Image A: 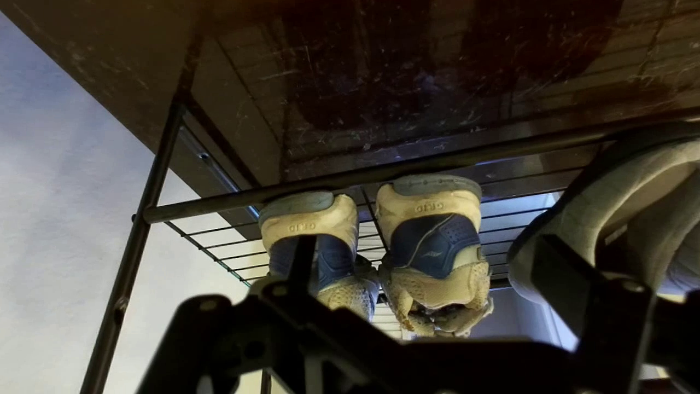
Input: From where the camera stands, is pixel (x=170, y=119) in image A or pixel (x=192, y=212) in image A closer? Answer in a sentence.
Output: Between pixel (x=170, y=119) in image A and pixel (x=192, y=212) in image A, the one closer to the camera is pixel (x=192, y=212) in image A.
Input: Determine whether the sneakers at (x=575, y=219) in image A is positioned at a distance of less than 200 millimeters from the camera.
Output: no
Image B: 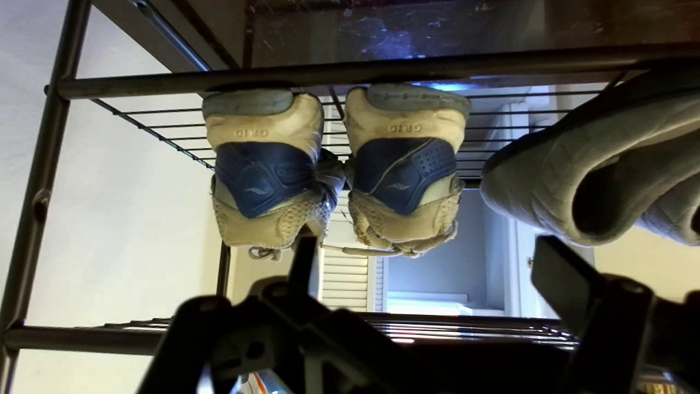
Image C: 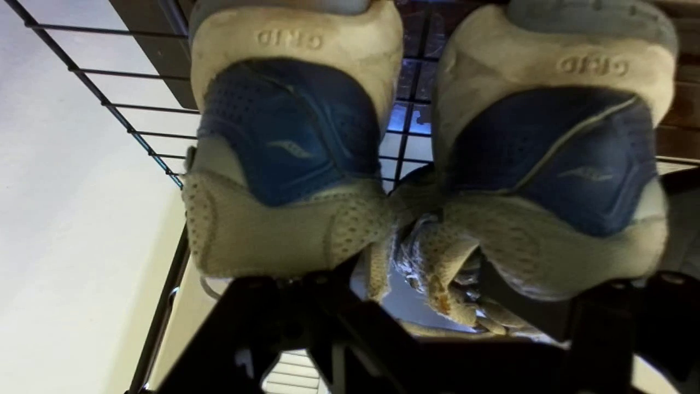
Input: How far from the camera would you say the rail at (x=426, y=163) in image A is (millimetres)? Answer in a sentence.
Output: The rail at (x=426, y=163) in image A appears at a camera distance of 306 millimeters.
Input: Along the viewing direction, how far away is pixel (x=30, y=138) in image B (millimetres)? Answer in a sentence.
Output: The distance from the camera to pixel (x=30, y=138) in image B is 603 millimeters.
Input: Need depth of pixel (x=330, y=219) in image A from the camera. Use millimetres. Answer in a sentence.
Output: The camera's distance to pixel (x=330, y=219) in image A comes out to 313 millimeters.
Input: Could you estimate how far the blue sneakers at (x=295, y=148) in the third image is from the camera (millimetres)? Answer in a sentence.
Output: The distance from the camera to the blue sneakers at (x=295, y=148) in the third image is 124 millimeters.
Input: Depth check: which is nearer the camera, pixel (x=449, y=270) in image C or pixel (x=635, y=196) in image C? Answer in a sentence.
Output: Of pixel (x=449, y=270) in image C and pixel (x=635, y=196) in image C, the shallower in depth is pixel (x=635, y=196) in image C.
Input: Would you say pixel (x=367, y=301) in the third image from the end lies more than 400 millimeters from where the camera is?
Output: no
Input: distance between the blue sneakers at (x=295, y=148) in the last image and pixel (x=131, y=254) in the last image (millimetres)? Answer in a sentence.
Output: The blue sneakers at (x=295, y=148) in the last image and pixel (x=131, y=254) in the last image sit about 838 millimeters from each other.
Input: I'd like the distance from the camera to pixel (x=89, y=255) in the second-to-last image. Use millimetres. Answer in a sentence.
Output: The camera sees pixel (x=89, y=255) in the second-to-last image at a depth of 713 millimeters.
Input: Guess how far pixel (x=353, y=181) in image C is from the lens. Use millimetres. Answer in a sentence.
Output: The camera sees pixel (x=353, y=181) in image C at a depth of 130 millimeters.
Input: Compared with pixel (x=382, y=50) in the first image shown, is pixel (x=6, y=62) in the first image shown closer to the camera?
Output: no
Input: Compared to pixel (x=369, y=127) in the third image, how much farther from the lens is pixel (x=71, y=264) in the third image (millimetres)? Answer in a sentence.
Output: The extra depth of pixel (x=71, y=264) in the third image over pixel (x=369, y=127) in the third image is 532 millimeters.
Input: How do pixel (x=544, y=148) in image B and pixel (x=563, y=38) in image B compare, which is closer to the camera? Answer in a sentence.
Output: In the depth comparison of pixel (x=544, y=148) in image B and pixel (x=563, y=38) in image B, the closer one is pixel (x=544, y=148) in image B.
